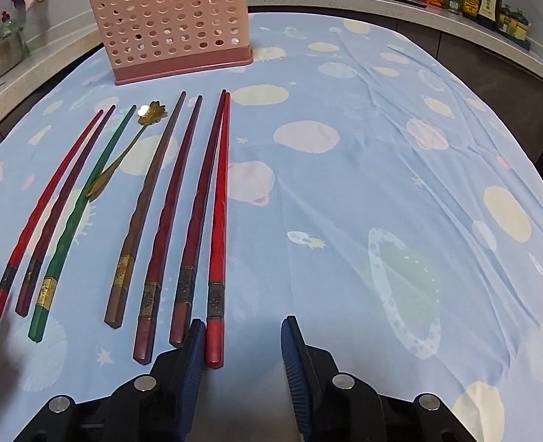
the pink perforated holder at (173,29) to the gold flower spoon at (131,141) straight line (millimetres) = 166
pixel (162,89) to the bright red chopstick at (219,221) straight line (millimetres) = 217
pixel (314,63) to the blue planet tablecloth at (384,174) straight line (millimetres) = 209
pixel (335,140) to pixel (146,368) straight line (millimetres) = 190
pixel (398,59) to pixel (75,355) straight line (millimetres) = 492
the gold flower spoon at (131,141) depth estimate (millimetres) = 220
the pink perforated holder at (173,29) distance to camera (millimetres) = 272
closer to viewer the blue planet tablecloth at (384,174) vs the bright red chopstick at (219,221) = bright red chopstick
